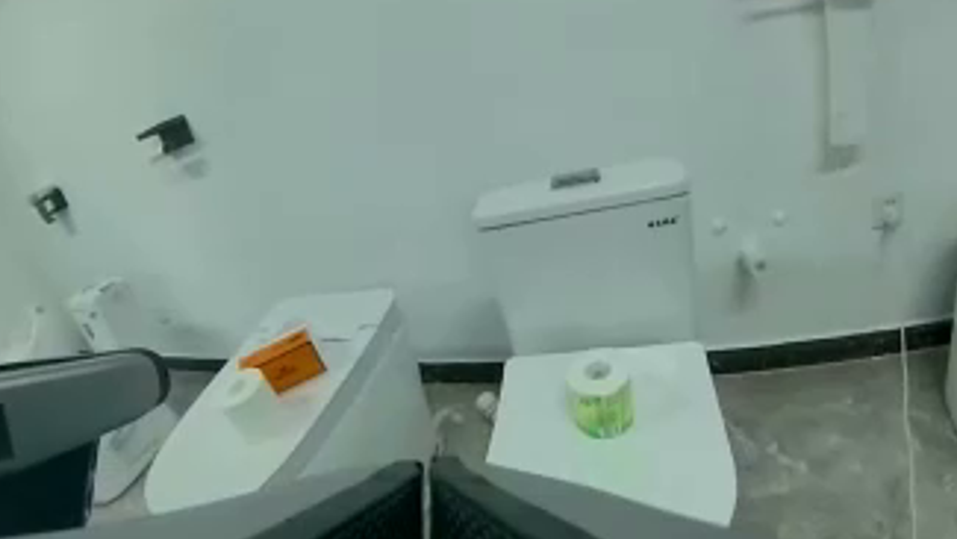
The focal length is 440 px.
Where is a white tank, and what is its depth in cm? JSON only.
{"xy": [584, 251], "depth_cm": 73.1}
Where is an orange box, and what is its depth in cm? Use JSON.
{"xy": [290, 360], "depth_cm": 85.7}
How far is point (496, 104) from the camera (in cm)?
101.0
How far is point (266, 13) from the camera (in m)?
1.089
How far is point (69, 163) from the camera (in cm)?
169.8
